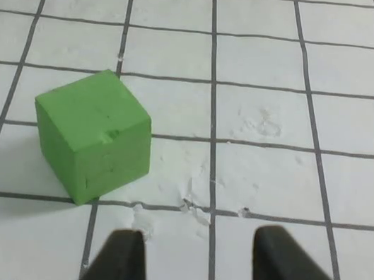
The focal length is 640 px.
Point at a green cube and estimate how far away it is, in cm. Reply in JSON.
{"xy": [94, 134], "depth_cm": 24.2}
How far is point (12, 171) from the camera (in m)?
0.273
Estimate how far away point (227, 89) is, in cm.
32.0
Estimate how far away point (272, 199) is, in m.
0.272
